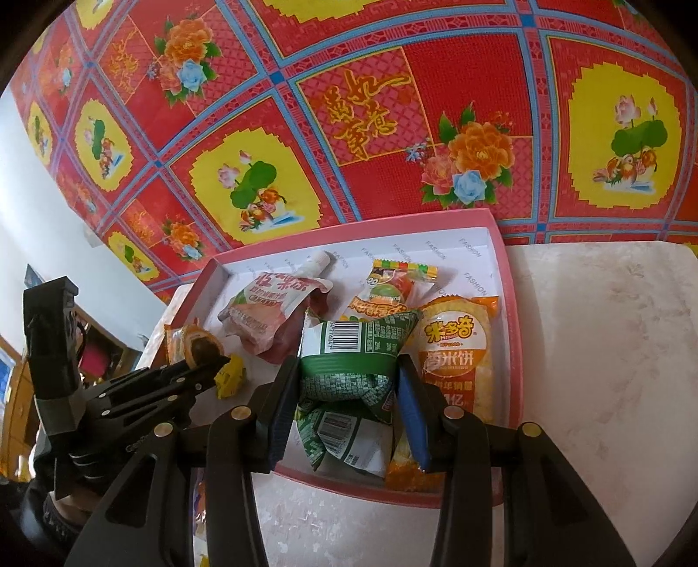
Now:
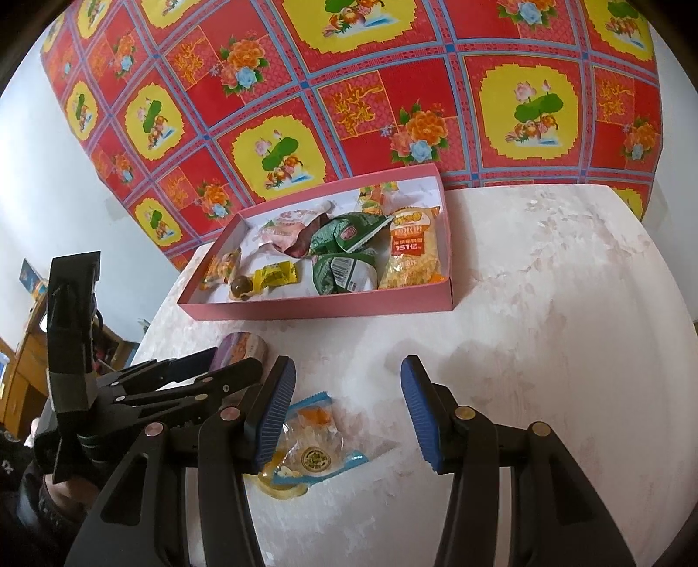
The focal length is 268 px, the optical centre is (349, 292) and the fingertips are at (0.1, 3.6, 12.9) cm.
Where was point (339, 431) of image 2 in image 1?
out of view
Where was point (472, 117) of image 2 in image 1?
[554, 140]
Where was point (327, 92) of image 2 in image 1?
[314, 87]
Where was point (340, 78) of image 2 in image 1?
[335, 62]
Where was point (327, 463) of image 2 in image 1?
out of view
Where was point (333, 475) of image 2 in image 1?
out of view
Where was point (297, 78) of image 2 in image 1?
[265, 68]
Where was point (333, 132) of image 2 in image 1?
[329, 153]
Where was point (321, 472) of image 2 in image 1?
out of view
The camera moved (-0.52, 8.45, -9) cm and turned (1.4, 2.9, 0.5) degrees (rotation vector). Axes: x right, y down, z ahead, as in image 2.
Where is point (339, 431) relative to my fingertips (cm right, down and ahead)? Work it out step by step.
Same point in image 1: out of view, so can't triangulate
Depth ≈ 15.0 cm
Right of the camera ≈ -0.6 cm
Down from the camera ≈ 8.6 cm
From the fingertips = (right, down, depth) − fingertips = (-0.6, 8.6, 15.0) − (0.1, 3.6, 12.9) = (-0.7, 5.0, 2.1) cm
Would the fingertips close on that exact spot? no
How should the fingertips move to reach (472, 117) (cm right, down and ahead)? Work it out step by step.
Same point in image 1: (554, 140)
Lens distortion: too large to triangulate
Depth ≈ 20.5 cm
Right of the camera ≈ 12.3 cm
Down from the camera ≈ -17.5 cm
From the fingertips = (right, down, depth) − fingertips = (12.3, -17.5, 20.5) − (0.1, 3.6, 12.9) = (12.2, -21.1, 7.6) cm
Would the fingertips close on that exact spot? no
